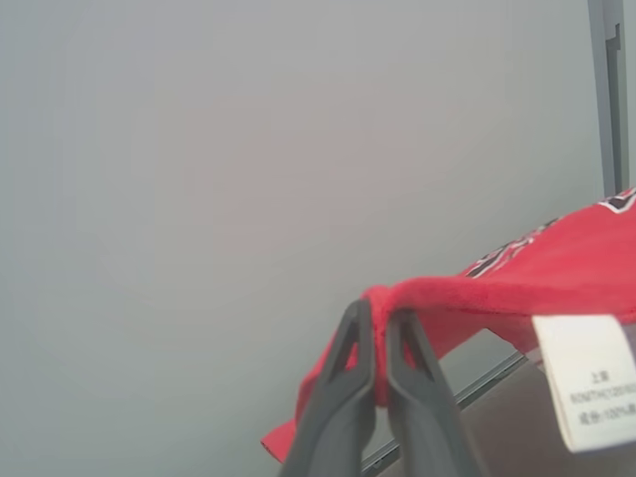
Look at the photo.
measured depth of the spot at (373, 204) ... 52 cm
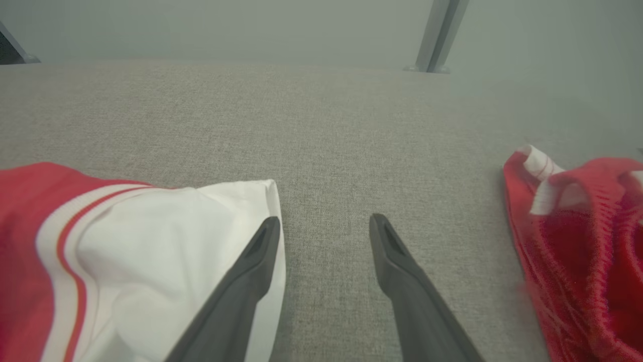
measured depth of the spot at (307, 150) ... 18 cm
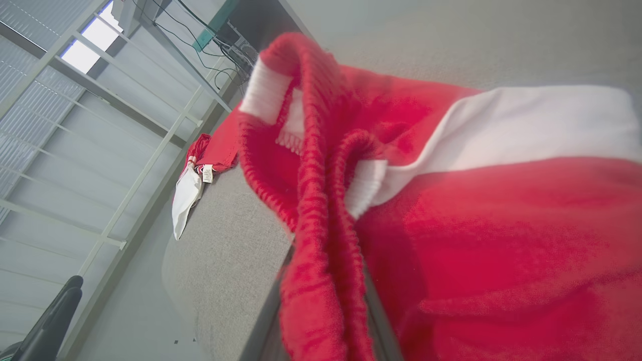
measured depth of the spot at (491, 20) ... 20 cm
